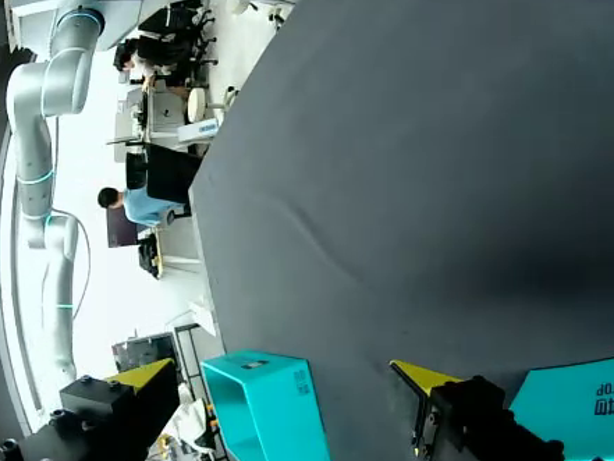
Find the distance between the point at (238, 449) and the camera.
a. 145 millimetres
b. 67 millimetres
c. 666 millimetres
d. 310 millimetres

c

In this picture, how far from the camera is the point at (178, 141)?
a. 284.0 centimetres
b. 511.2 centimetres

a

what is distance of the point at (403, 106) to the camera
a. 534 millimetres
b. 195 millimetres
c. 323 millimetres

c

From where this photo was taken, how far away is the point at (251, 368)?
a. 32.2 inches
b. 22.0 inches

b

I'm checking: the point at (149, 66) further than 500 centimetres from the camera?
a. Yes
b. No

b

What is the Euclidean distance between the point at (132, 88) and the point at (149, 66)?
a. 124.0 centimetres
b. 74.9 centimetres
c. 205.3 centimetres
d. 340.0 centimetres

b

